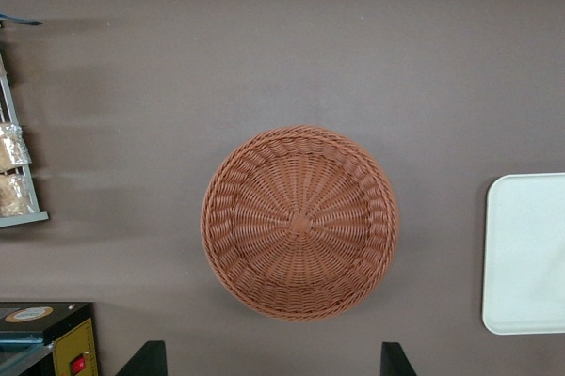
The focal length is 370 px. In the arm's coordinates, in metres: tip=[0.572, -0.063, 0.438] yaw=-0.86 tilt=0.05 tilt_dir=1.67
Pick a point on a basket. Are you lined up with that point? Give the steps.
Basket: pixel (299, 220)
Spot straight below the gripper: (306, 227)
Error right in the picture ≈ -0.010 m
Error up in the picture ≈ 0.011 m
Picture right, in the arm's axes = (cos(yaw), sin(yaw)) = (cos(-0.86), sin(-0.86)) = (0.652, -0.758)
Picture up, in the arm's axes = (-sin(yaw), cos(yaw)) = (0.758, 0.652)
Move = error right * picture right + error up * picture up = -0.010 * (0.652, -0.758) + 0.011 * (0.758, 0.652) = (0.002, 0.015) m
Target = tip + move = (0.572, -0.063) + (0.002, 0.015) = (0.574, -0.048) m
Length of the move = sqrt(0.002^2 + 0.015^2) = 0.015 m
Lined up (within 0.02 m)? 0.015 < 0.02, so yes
